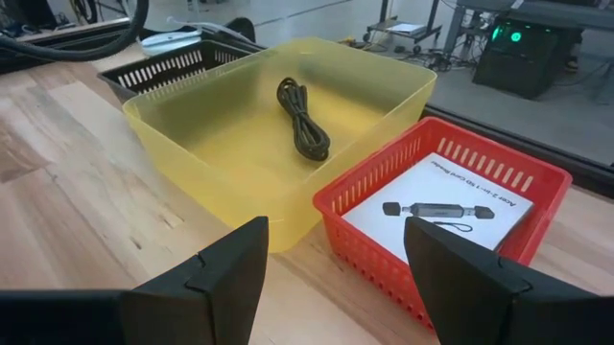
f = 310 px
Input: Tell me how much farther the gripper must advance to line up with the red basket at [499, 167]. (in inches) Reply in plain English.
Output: The approach-axis offset between the TCP and the red basket at [499, 167] is 5.4 inches.
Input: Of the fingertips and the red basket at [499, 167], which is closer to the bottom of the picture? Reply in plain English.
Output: The fingertips are nearer the bottom of the picture than the red basket at [499, 167].
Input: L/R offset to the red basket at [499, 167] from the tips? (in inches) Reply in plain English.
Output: The lateral move that lines the hand up with the red basket at [499, 167] is 5.5 inches right.
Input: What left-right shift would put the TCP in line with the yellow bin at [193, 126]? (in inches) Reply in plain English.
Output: Measured left/right from the fingertips, the yellow bin at [193, 126] sits 5.2 inches left.
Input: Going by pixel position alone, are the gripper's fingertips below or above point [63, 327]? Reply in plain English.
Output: In the image, the gripper's fingertips are above point [63, 327].
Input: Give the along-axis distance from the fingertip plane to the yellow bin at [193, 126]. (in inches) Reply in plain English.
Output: Along the tool axis, the yellow bin at [193, 126] sits beyond the tool tip by 9.1 inches.
